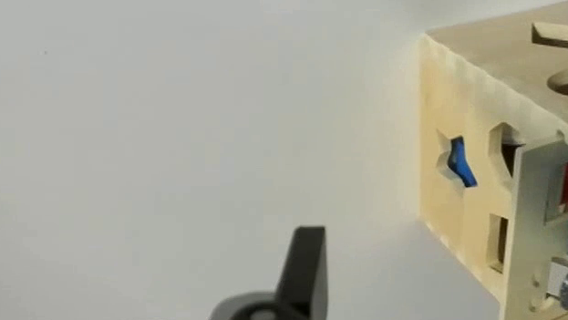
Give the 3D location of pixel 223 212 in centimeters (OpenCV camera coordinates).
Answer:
(-3.4, 3.1, 40.1)

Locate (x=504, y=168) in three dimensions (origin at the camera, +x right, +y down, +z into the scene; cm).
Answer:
(12.0, 0.4, 35.1)

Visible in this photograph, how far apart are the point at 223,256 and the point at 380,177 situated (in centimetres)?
11.0

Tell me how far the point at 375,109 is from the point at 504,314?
5.61 inches

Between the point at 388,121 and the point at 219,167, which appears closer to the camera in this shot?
the point at 219,167

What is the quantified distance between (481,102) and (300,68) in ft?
0.332

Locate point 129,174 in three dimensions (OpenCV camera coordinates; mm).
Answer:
(-80, 8, 368)

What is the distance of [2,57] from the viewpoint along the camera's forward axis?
1.047 ft

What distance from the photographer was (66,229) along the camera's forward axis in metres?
0.371

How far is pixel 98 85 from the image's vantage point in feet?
1.114

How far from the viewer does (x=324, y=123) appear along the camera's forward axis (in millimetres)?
396

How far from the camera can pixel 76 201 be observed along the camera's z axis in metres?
0.366

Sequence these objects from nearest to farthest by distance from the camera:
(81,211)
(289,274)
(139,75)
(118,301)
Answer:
1. (289,274)
2. (139,75)
3. (81,211)
4. (118,301)

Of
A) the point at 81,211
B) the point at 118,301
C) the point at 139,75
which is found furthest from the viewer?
the point at 118,301

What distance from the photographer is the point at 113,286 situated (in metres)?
0.400

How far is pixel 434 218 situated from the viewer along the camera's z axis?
0.434 metres

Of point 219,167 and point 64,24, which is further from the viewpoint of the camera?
point 219,167

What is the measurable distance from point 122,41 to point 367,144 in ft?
0.518

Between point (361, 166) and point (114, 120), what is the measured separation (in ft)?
0.496

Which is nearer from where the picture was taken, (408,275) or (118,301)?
(118,301)

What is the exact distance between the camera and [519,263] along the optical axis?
0.323 m

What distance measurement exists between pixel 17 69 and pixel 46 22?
1.01 inches

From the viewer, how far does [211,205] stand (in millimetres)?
396
